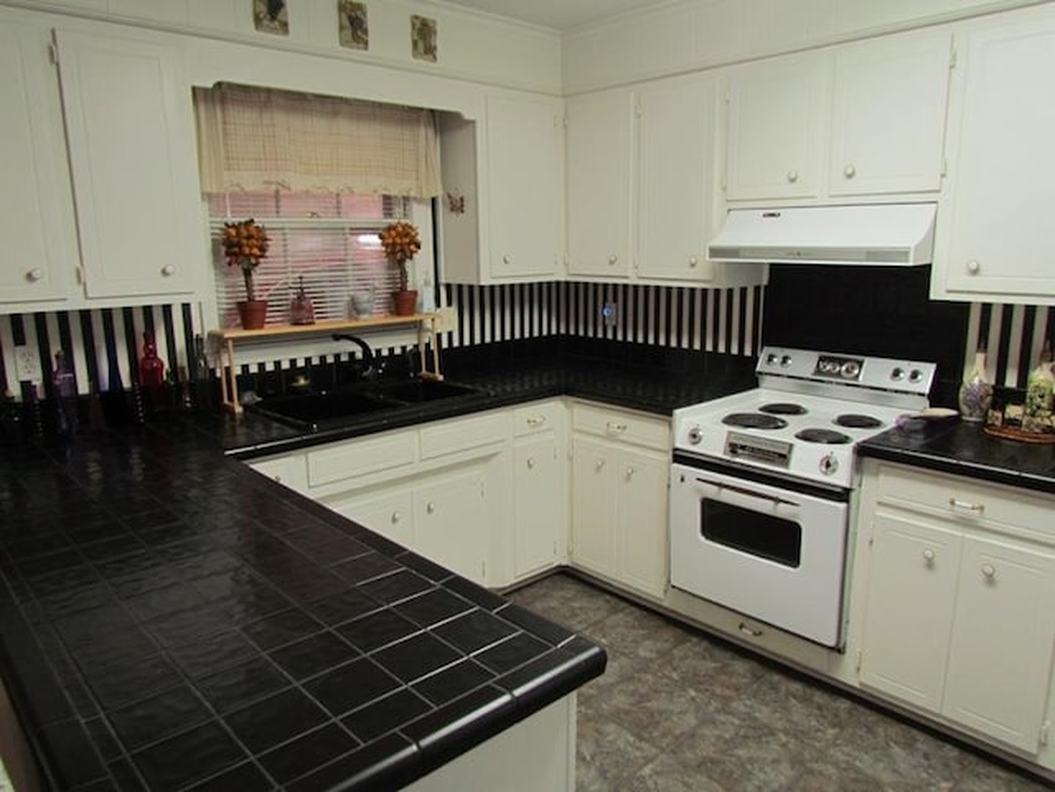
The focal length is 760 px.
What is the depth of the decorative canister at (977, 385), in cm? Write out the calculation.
Edge pixels: (985, 351), (966, 420)
Real size ~ 25.5 cm
Apparent size = sqrt((985 - 966)**2 + (420 - 351)**2) = 72 px
Distance from the camera = focal length * real size / apparent size = 760 * 25.5 / 72 = 269.2 cm
